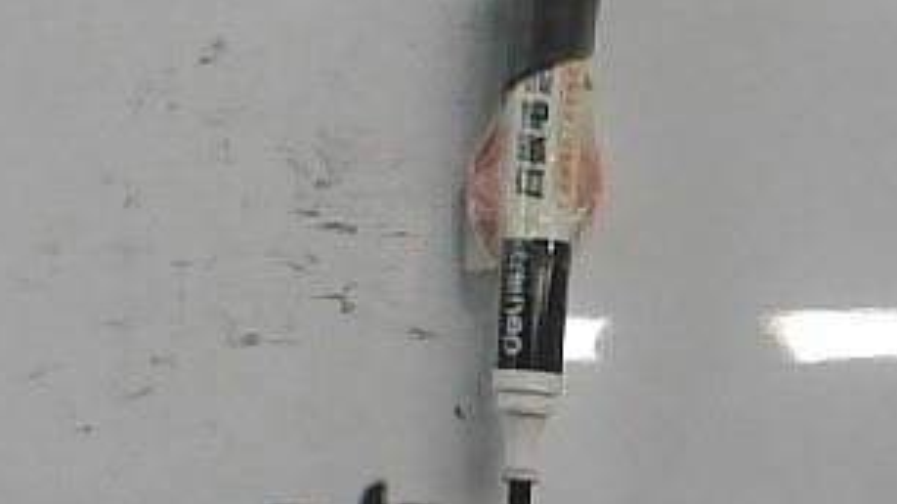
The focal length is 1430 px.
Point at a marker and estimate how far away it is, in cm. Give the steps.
Position in the image: (543, 150)
Edges: (501, 192), (597, 196)
Apparent size = √((597 − 501)² + (196 − 192)²) = 96 px
Real size ≈ 2.2 cm
Distance from the camera = focal length × real size ÷ apparent size = 1430 × 2.2 ÷ 96 = 32.8 cm
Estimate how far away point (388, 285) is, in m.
0.334
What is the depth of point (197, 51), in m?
0.339
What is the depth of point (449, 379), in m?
0.332
